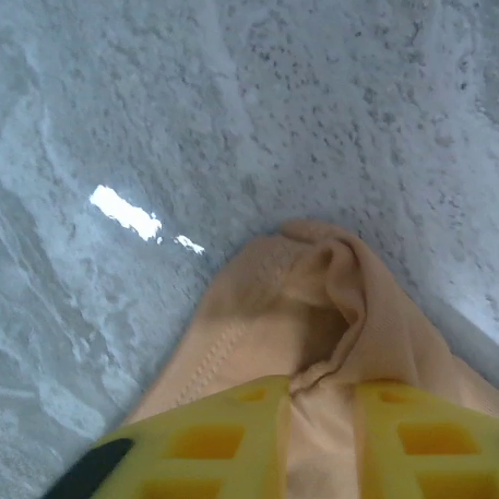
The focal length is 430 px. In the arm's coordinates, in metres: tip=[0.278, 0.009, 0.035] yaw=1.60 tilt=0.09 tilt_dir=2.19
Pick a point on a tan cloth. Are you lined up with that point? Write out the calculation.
Tan cloth: at (307, 307)
Going straight down, the gripper lands at: (318, 378)
Error right in the image ≈ -0.002 m
Error up in the image ≈ 0.014 m
Image right, in the arm's axes = (cos(yaw), sin(yaw)) = (cos(1.60), sin(1.60)) = (-0.029, 1.000)
Image up, in the arm's axes = (-sin(yaw), cos(yaw)) = (-1.000, -0.029)
Move = error right × image right + error up × image up = -0.002 × (-0.029, 1.000) + 0.014 × (-1.000, -0.029) = (-0.014, -0.002) m
New position = tip + move = (0.278, 0.009) + (-0.014, -0.002) = (0.264, 0.007) m
Length of the move = √((-0.014)² + (-0.002)²) = 0.014 m
Lined up (within 0.02 m)? 0.014 < 0.02, so yes
